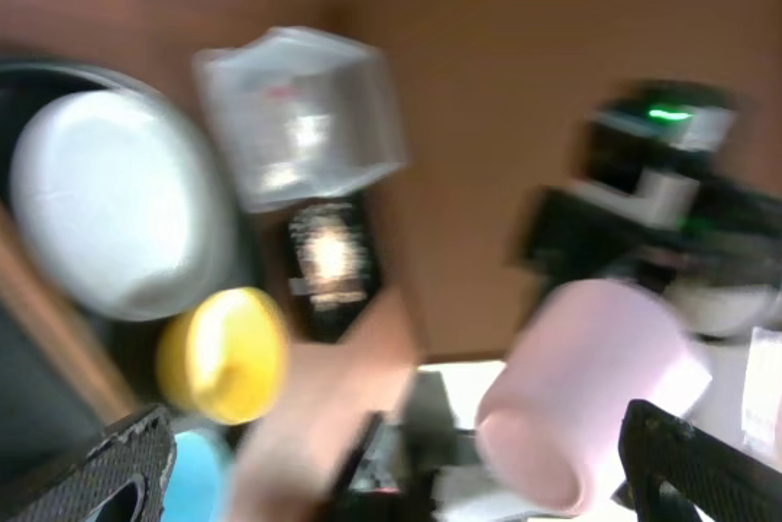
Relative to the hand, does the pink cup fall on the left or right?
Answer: right
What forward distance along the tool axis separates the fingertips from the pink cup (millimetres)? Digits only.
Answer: 83
